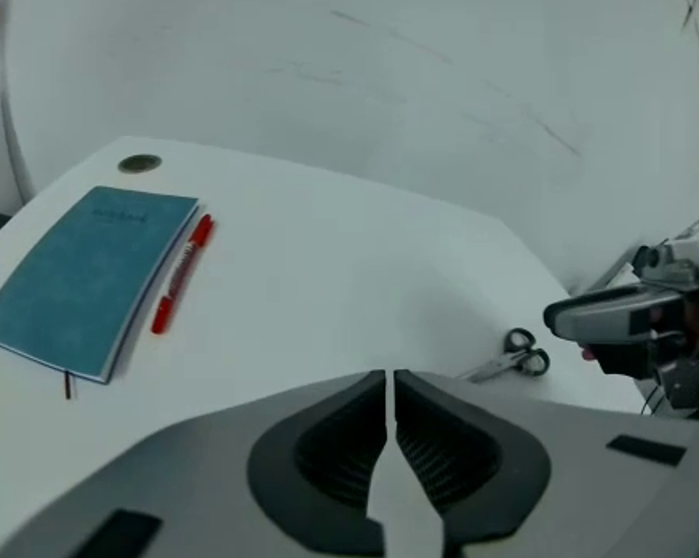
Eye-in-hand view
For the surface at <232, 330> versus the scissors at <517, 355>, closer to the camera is the surface at <232, 330>.
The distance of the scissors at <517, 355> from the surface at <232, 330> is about 0.275 m.
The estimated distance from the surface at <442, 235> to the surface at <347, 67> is 0.462 m.
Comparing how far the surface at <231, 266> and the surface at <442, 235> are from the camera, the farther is the surface at <442, 235>.
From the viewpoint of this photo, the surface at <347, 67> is 0.449 m away.
